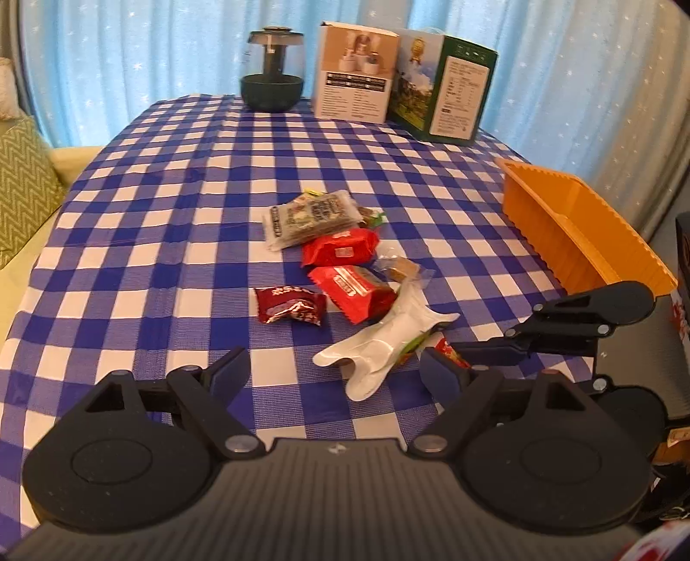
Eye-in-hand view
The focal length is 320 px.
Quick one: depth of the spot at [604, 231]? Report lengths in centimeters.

Somewhere near 36.5 centimeters.

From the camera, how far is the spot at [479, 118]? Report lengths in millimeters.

I'd say 524 millimeters.

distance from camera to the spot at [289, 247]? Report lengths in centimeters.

28.2 centimeters from the camera.

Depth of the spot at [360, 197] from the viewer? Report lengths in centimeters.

About 36.2 centimeters.

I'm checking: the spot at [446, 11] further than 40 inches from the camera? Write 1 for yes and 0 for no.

0

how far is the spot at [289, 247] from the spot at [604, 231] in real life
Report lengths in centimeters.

They're about 46.3 centimeters apart.

